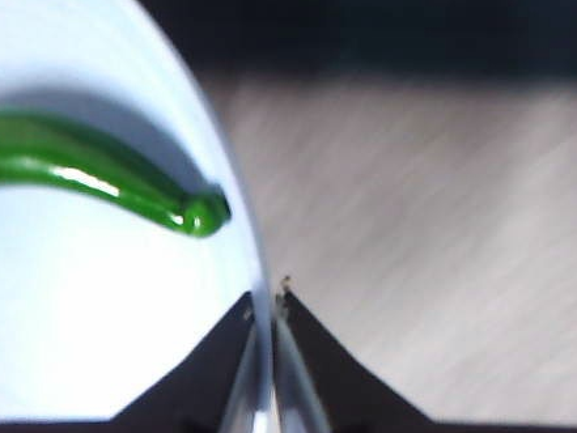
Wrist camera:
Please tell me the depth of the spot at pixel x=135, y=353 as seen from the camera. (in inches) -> 7 inches
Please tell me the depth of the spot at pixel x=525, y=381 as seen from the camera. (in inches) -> 8 inches
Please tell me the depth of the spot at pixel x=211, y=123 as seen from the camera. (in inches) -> 5 inches
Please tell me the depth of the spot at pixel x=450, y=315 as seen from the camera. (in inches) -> 9 inches
